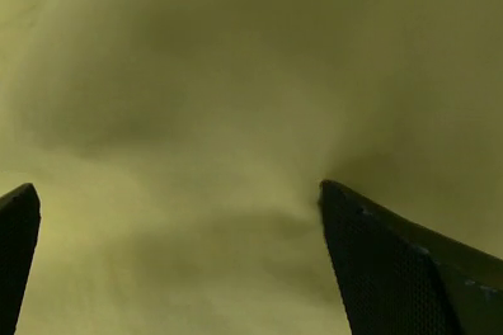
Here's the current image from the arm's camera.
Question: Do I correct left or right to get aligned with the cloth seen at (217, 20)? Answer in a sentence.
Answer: The answer is right.

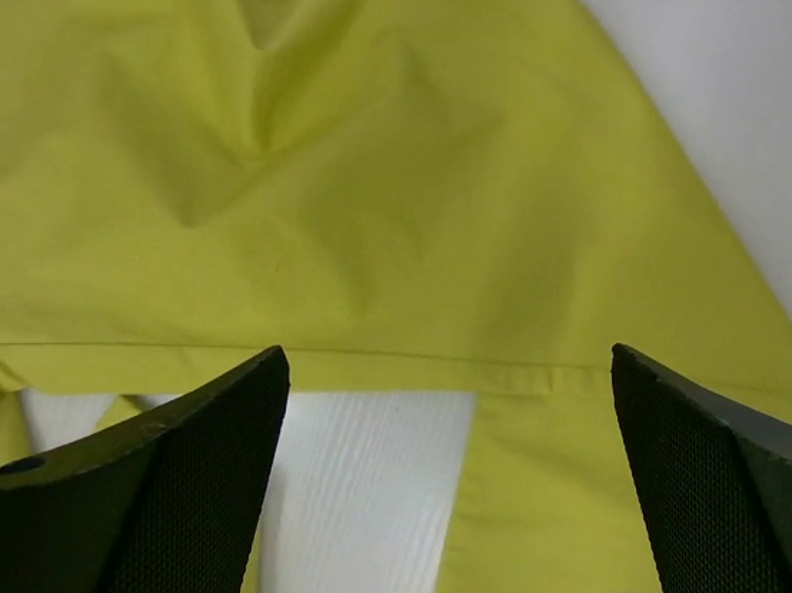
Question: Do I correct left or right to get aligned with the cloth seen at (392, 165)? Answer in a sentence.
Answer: The answer is left.

